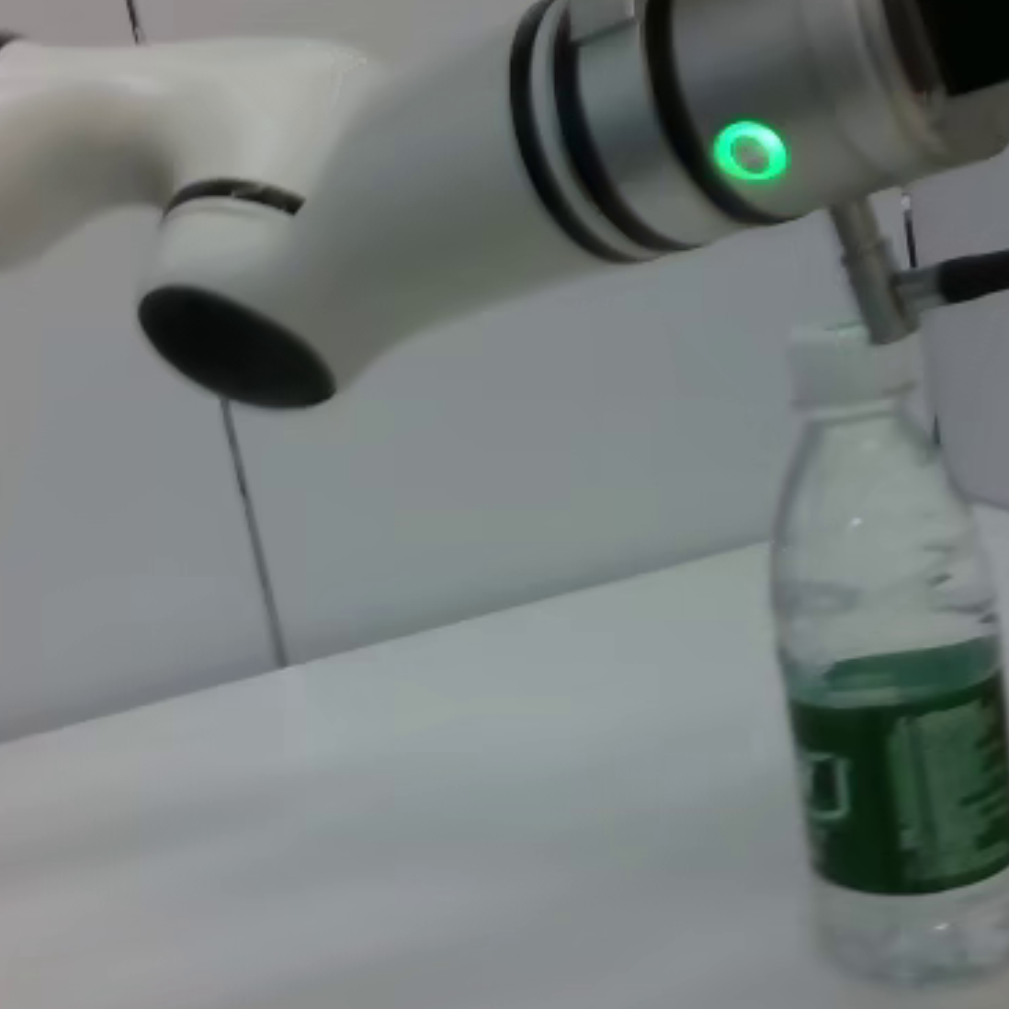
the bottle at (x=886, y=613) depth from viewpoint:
43 centimetres
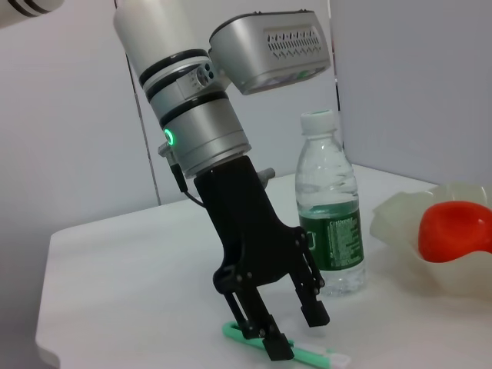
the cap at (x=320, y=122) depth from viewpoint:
42 centimetres
